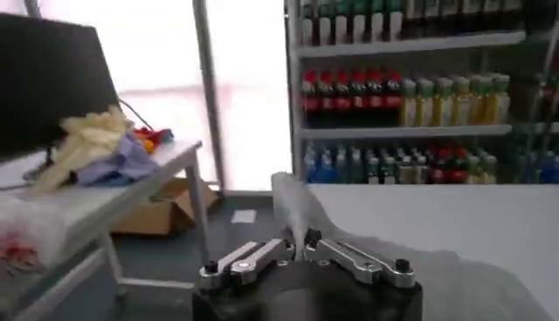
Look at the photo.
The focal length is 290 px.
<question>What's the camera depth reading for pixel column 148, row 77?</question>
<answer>6.9 ft</answer>
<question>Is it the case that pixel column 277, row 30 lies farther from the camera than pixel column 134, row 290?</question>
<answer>yes</answer>
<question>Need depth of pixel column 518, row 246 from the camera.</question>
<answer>1.3 ft</answer>
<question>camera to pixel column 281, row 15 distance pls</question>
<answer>5.9 ft</answer>
